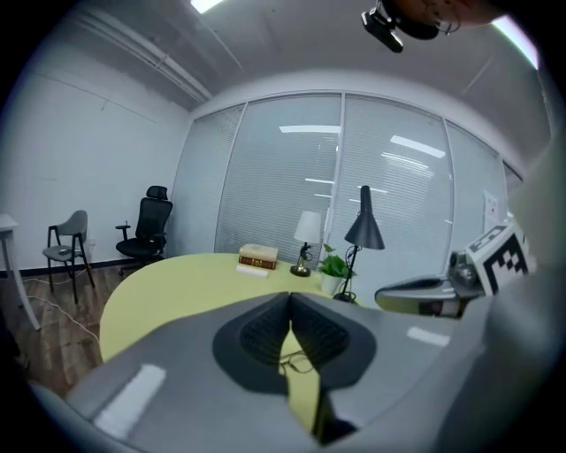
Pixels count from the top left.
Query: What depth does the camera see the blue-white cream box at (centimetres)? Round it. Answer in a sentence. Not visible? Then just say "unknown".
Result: unknown
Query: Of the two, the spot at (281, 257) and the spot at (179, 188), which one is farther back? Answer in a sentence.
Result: The spot at (179, 188) is the farther one.
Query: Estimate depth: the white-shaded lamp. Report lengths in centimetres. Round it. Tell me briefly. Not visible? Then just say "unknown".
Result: 74 centimetres, roughly.
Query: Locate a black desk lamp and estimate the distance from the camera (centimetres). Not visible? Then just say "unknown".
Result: (363, 231), 40 centimetres
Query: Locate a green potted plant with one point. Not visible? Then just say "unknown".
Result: (334, 268)
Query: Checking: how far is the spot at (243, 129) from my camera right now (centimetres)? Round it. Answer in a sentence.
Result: It's about 126 centimetres away.
